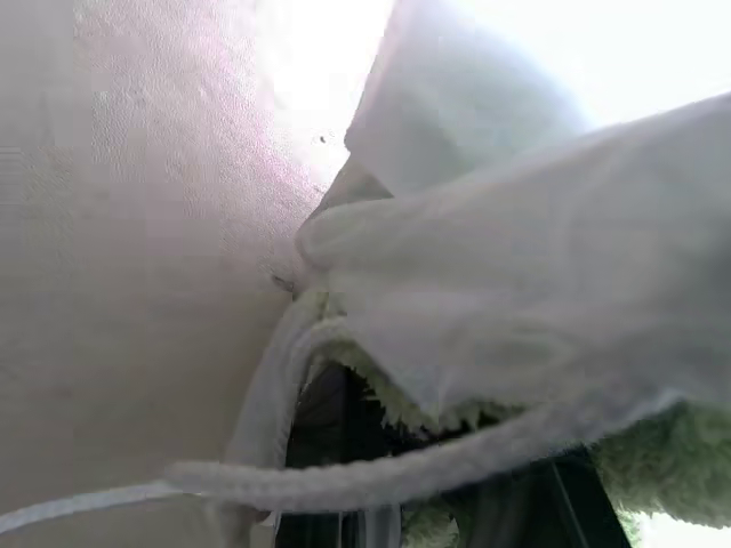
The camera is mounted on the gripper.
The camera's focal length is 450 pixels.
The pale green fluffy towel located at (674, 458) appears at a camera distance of 6.6cm.
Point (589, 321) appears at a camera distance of 6.6cm.
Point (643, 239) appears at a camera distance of 6.6cm.
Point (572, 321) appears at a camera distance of 6.7cm.
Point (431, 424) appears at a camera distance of 6.9cm.
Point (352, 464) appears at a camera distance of 6.6cm.
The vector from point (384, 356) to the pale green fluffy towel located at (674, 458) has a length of 4.5cm.
